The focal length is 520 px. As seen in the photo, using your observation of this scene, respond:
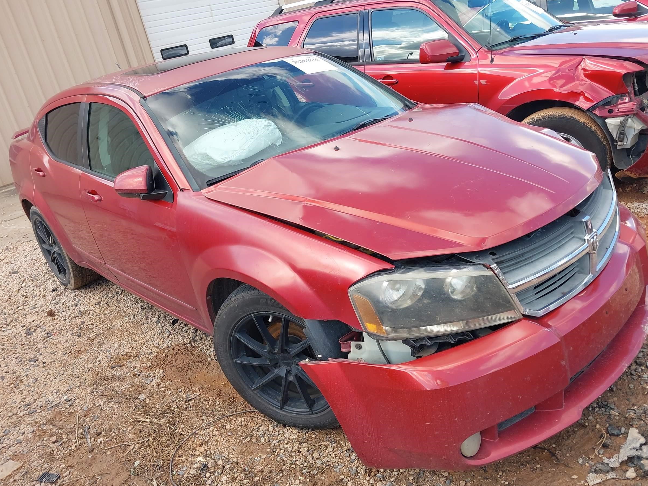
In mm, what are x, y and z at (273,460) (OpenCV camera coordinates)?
(-232, 1004, 2400)

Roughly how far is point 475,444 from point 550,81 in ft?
10.4

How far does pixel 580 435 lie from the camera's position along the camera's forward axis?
218 centimetres

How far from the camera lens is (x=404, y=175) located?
7.21ft

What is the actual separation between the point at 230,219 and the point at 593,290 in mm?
1498

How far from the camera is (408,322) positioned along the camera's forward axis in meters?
1.83

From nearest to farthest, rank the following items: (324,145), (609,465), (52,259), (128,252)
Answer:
1. (609,465)
2. (324,145)
3. (128,252)
4. (52,259)

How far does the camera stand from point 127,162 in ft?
9.73

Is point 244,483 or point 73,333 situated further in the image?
point 73,333

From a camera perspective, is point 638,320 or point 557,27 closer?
point 638,320

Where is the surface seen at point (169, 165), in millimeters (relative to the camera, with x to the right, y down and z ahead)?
(-775, -388, 2620)

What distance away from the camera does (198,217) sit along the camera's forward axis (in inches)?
95.8

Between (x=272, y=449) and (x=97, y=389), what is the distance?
1.36 m

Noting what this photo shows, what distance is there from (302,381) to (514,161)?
1.35 metres

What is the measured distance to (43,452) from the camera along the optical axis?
2768mm

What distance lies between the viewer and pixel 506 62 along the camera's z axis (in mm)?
4287

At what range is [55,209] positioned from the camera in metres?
3.88

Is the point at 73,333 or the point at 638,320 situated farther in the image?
the point at 73,333

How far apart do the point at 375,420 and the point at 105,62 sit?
9.39 metres

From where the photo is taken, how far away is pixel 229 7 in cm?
1088

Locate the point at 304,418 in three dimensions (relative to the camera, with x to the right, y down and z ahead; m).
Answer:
(-0.09, 0.81, 2.40)

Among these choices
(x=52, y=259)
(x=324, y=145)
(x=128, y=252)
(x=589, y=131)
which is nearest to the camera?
(x=324, y=145)

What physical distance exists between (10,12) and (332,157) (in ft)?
27.4
